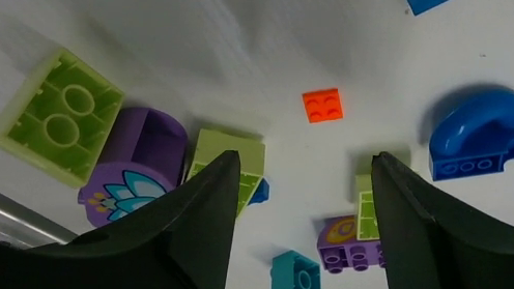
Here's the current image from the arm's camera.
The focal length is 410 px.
I need the larger lime green block at column 57, row 121 at the lime green brick at column 368, row 225. Do I move it left or right in the picture?
Options: right | left
right
Looking at the larger lime green block at column 57, row 121, would the lime green brick at column 368, row 225 have to come closer to the camera or go farther from it to end up there?
Options: farther | closer
closer
The larger lime green block at column 57, row 121 is the goal: which vertical direction on screen gets the lime green brick at column 368, row 225 there?
Options: down | up
up
